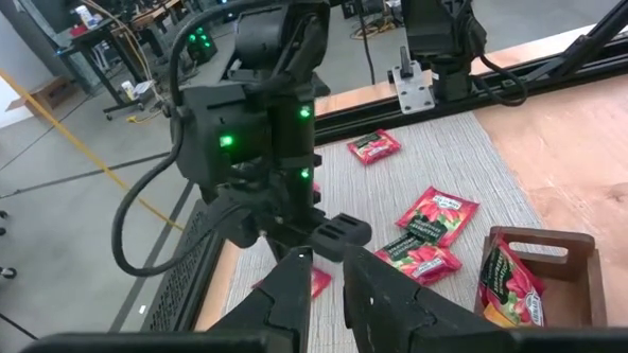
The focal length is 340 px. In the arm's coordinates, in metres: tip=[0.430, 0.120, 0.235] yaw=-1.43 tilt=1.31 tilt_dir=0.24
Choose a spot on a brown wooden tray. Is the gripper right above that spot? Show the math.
Brown wooden tray: at (570, 274)
Going straight down, the gripper lands: below the picture
Gap right in the picture ≈ 0.161 m
Gap up in the picture ≈ 0.117 m
Picture right, in the arm's axes = (cos(yaw), sin(yaw)) = (cos(-1.43), sin(-1.43)) = (0.140, -0.990)
Picture up, in the arm's axes = (-sin(yaw), cos(yaw)) = (0.990, 0.140)
Move = gap right × picture right + gap up × picture up = 0.161 × (0.140, -0.990) + 0.117 × (0.990, 0.140) = (0.138, -0.143) m
Target = tip + move = (0.430, 0.120) + (0.138, -0.143) = (0.568, -0.023) m
Length of the move = √(0.138² + (-0.143)²) = 0.199 m
Lined up (within 0.02 m)? 0.199 ≥ 0.02, so no
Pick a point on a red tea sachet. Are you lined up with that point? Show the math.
Red tea sachet: at (426, 261)
Going straight down, the gripper lands: below the picture
Gap right in the picture ≈ 0.056 m
Gap up in the picture ≈ 0.169 m
Picture right, in the arm's axes = (cos(yaw), sin(yaw)) = (cos(-1.43), sin(-1.43)) = (0.140, -0.990)
Picture up, in the arm's axes = (-sin(yaw), cos(yaw)) = (0.990, 0.140)
Move = gap right × picture right + gap up × picture up = 0.056 × (0.140, -0.990) + 0.169 × (0.990, 0.140) = (0.175, -0.032) m
Target = tip + move = (0.430, 0.120) + (0.175, -0.032) = (0.605, 0.088) m
Length of the move = √(0.175² + (-0.032)²) = 0.178 m
Lined up (within 0.02 m)? 0.178 ≥ 0.02, so no
